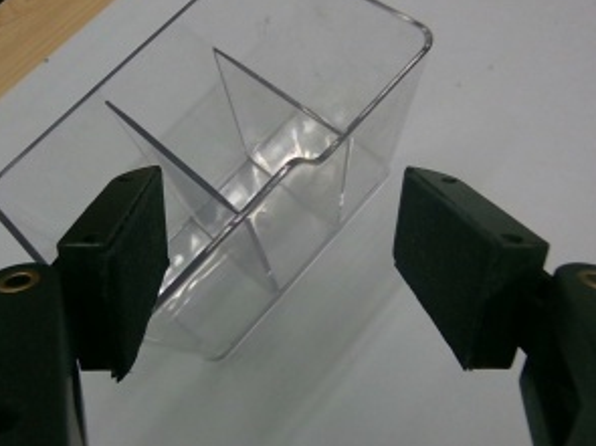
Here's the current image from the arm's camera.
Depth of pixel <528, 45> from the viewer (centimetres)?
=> 24.5 centimetres.
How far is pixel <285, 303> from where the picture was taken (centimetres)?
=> 20.2 centimetres.
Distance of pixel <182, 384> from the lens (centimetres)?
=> 19.1 centimetres.
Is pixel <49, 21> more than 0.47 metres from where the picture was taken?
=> No.
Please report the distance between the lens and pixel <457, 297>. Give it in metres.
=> 0.089 metres.
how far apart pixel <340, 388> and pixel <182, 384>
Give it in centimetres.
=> 6.9 centimetres.
